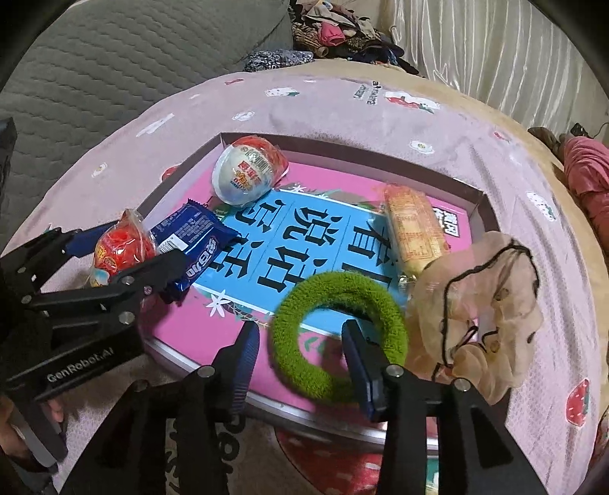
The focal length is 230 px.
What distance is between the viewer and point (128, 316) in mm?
74

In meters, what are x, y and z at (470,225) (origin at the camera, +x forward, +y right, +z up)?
(0.185, 0.166, 0.040)

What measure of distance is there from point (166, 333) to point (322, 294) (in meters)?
0.111

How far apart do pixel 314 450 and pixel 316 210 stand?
0.178 m

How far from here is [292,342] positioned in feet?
0.394

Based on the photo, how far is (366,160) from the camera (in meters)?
0.212

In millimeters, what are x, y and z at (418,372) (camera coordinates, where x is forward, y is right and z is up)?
(102, 61, -56)

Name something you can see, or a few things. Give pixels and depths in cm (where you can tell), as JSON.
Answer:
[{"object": "beige sheer scrunchie", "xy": [479, 304], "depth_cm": 9.3}, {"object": "wrapped biscuit bar", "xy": [414, 232], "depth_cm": 14.9}, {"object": "green scrunchie", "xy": [338, 338]}]

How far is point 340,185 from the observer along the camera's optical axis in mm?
214

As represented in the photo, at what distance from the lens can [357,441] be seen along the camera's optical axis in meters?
0.085

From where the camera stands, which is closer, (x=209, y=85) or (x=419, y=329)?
(x=419, y=329)

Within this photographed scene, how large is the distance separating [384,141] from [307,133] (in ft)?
0.325

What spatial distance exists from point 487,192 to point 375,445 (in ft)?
0.948

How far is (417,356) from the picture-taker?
0.343ft

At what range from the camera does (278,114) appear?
12.10 inches

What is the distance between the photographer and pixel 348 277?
137 mm

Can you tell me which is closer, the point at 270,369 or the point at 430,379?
the point at 430,379

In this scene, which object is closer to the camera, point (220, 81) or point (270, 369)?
point (270, 369)
